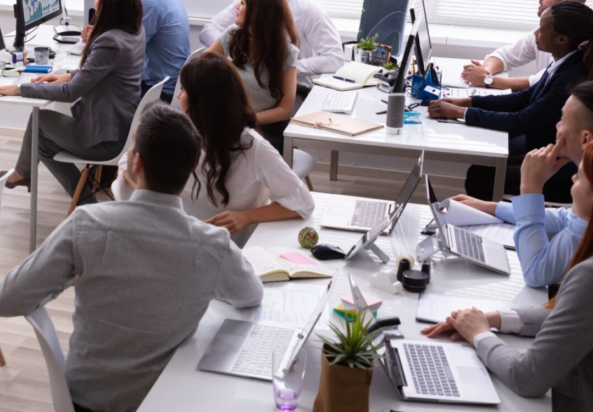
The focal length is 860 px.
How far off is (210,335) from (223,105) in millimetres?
857

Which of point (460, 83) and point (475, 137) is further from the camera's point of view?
point (460, 83)

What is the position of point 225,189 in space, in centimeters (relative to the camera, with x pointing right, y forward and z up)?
(-23, 282, 5)

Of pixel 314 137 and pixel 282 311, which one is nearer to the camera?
pixel 282 311

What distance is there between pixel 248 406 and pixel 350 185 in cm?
387

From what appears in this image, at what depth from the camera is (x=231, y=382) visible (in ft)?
6.38

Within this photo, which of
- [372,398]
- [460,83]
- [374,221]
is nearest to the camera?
[372,398]

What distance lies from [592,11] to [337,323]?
85.3 inches

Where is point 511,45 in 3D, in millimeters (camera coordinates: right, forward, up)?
(1265, 5106, 945)

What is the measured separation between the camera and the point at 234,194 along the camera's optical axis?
2869mm

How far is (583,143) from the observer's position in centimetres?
264

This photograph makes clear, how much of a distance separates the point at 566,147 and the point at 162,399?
1.50m

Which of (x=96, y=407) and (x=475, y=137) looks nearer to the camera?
(x=96, y=407)

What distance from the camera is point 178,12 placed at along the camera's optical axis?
16.3ft

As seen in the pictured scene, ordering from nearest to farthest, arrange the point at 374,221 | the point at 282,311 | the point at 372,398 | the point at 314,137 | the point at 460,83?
the point at 372,398, the point at 282,311, the point at 374,221, the point at 314,137, the point at 460,83

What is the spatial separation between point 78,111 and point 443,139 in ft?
6.06

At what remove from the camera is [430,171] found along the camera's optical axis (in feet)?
19.1

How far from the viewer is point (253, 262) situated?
8.17 feet

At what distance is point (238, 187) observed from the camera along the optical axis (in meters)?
2.85

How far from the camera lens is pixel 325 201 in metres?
3.11

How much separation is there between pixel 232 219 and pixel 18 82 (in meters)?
2.13

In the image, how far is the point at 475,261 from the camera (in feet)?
8.55

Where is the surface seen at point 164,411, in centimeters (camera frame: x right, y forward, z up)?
(-28, 182, -43)
